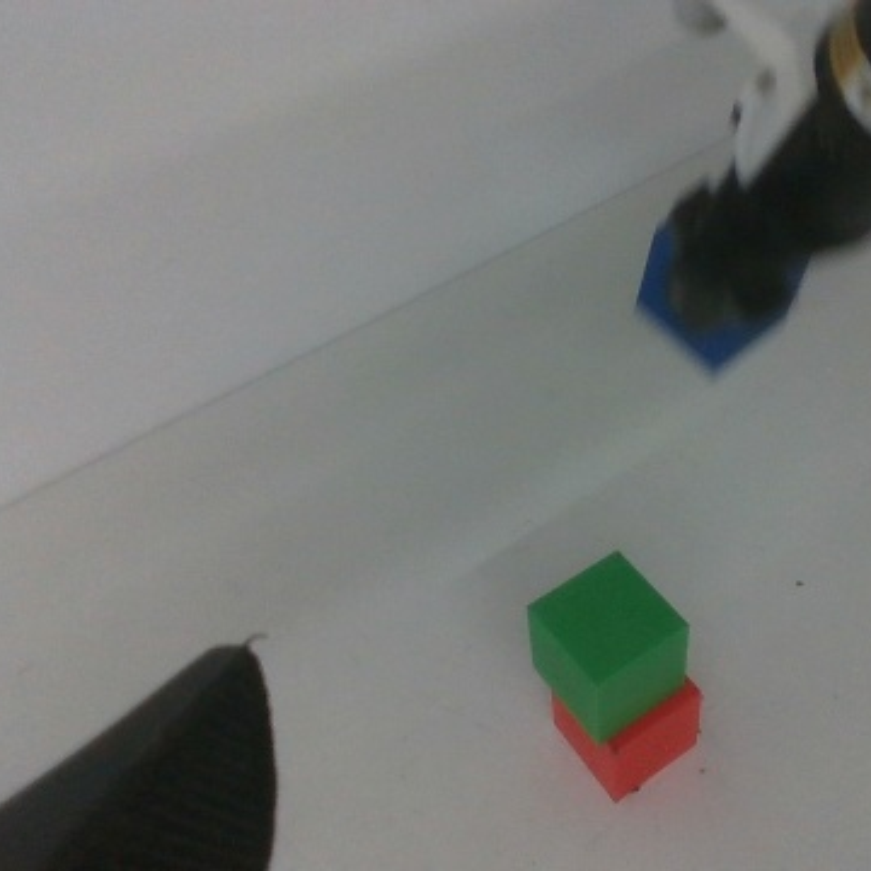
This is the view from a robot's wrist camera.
Estimate how much forward motion is left before the fingertips draw even with the green cube. Reply in plain English. Around 29.0 cm forward.
